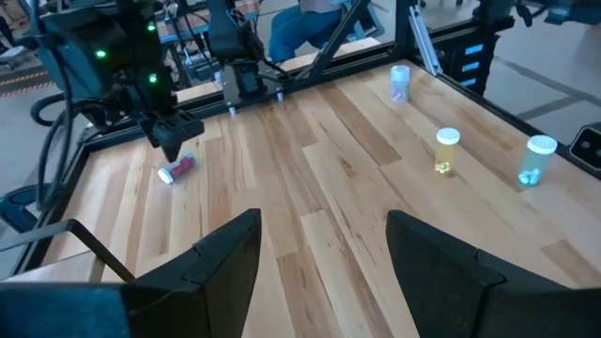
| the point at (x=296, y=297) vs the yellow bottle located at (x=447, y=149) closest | The point at (x=296, y=297) |
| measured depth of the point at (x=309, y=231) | 390 mm |
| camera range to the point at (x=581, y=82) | 1963 mm |
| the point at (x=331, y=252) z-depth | 362 mm |
